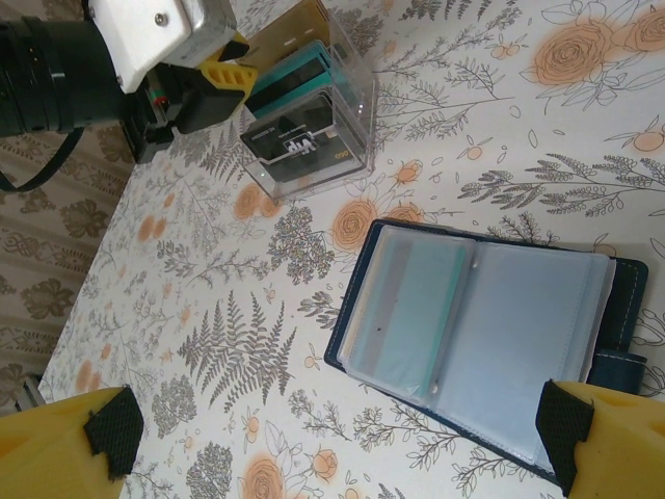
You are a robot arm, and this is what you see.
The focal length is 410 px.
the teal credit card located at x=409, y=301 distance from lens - 23.8 centimeters
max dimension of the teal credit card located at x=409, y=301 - 9.3 centimeters
